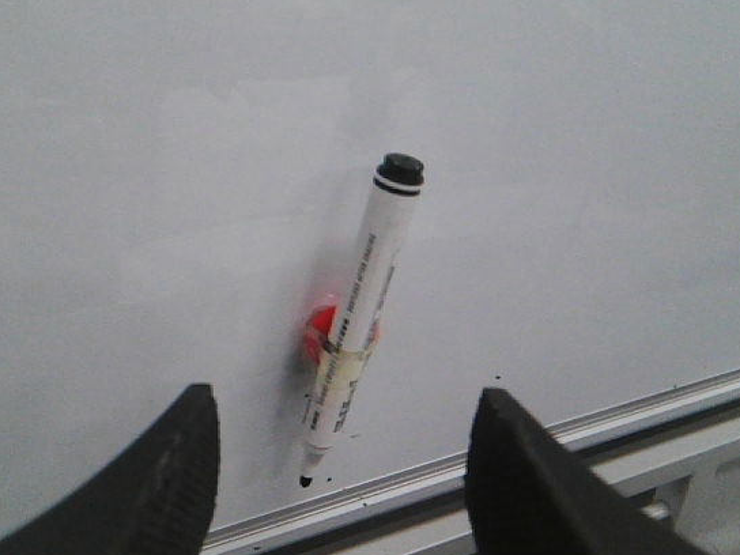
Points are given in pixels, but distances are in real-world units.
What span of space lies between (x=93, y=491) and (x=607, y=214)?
23.8 cm

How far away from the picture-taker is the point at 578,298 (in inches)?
11.54

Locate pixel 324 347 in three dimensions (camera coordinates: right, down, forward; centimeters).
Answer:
(-1.6, 2.4, 23.1)

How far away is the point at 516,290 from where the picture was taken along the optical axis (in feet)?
0.906

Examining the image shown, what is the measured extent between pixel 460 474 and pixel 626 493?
0.124 metres

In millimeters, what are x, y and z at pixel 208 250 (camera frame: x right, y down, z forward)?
(-52, -9, 214)

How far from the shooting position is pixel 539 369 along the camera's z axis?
30.9 centimetres

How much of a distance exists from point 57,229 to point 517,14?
0.154m

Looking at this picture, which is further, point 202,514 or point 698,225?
point 698,225

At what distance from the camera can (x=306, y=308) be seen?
24.2cm

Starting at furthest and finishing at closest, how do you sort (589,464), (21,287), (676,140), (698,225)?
1. (589,464)
2. (698,225)
3. (676,140)
4. (21,287)

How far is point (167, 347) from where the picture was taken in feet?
0.747

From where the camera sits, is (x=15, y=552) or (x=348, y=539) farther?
(x=348, y=539)

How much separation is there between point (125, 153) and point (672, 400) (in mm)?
302

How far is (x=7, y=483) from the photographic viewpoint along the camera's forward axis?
0.232m

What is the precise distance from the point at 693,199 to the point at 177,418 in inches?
10.10

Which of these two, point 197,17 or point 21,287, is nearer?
point 197,17

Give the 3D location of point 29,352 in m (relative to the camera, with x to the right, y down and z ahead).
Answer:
(-0.106, 0.023, 0.209)

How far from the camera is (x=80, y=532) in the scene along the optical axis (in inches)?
2.76

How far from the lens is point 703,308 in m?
0.332

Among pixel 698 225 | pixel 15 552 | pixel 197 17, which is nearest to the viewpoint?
pixel 15 552

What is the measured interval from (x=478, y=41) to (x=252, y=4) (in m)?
0.073

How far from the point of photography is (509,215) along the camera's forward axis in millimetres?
254
